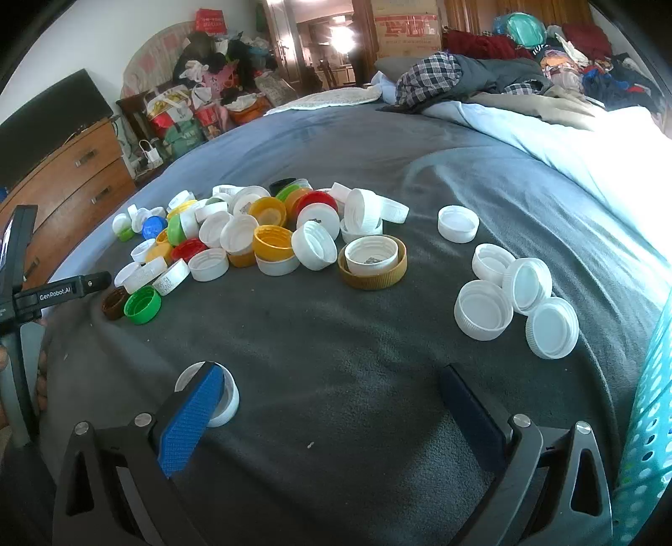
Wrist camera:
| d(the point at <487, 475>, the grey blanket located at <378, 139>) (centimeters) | 43.6 |
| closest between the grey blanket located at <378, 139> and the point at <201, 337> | point at <201, 337> |
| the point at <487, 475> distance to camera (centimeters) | 6.7 |
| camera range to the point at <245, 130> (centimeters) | 57.7 |
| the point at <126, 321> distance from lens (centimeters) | 14.5 |
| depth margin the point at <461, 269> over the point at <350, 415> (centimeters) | 4.9 |
